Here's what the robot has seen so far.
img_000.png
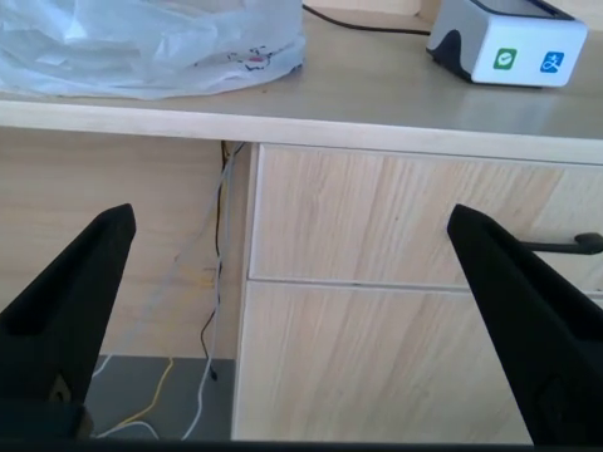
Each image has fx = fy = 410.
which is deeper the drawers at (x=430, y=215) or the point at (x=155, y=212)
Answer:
the point at (x=155, y=212)
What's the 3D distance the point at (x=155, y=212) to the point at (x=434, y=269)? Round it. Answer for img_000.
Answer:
65 centimeters
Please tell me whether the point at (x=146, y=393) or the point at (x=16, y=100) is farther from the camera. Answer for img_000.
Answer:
the point at (x=146, y=393)
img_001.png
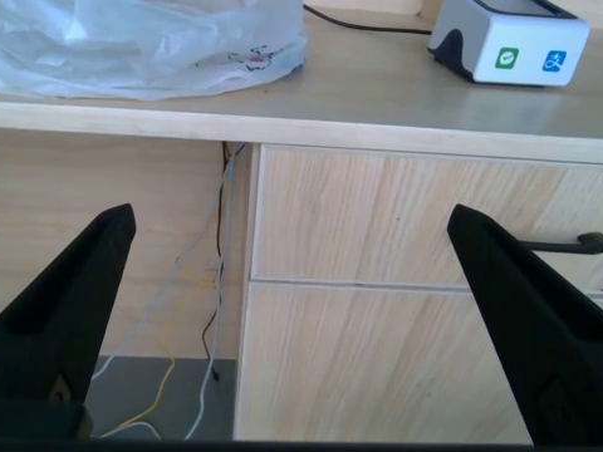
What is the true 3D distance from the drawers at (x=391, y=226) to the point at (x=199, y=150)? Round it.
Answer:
54 centimeters
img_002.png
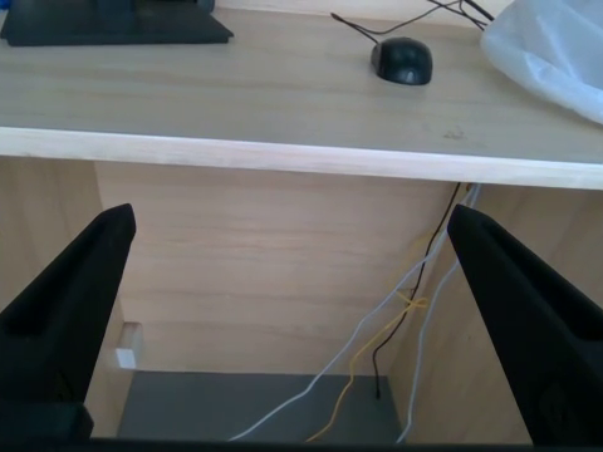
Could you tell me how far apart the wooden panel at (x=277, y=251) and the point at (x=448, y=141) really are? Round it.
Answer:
65 centimeters
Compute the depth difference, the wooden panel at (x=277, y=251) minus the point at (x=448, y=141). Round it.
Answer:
63 centimeters
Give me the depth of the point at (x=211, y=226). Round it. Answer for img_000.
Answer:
87 centimeters
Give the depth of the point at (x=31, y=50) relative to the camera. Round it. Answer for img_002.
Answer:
32 centimeters
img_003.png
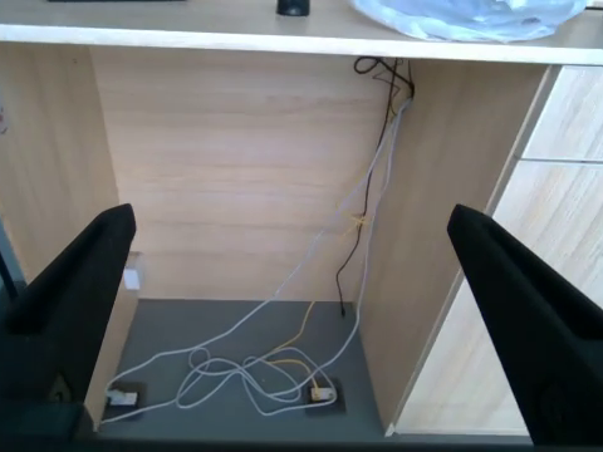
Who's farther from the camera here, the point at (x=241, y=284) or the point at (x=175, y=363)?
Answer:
the point at (x=241, y=284)
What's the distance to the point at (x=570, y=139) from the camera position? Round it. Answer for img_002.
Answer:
28 centimeters
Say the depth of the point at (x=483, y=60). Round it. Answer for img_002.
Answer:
47 centimeters
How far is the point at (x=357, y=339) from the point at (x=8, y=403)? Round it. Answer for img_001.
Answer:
37 centimeters
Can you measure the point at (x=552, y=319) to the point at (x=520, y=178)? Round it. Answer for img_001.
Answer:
24 centimeters
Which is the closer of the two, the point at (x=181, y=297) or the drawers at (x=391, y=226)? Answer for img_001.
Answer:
the drawers at (x=391, y=226)
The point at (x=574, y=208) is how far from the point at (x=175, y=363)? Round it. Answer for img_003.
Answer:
102 centimeters
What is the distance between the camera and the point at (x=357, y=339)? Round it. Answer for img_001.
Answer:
41 centimeters
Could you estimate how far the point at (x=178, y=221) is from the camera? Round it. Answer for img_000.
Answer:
86 centimeters
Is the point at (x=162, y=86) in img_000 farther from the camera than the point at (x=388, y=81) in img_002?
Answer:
no
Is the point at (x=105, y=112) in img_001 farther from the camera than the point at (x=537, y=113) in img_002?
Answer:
no
